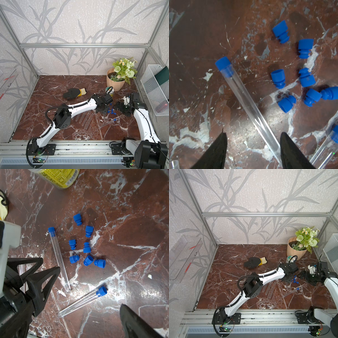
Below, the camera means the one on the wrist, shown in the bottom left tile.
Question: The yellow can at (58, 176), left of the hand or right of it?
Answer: left

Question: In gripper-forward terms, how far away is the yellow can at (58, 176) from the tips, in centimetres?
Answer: 15 centimetres

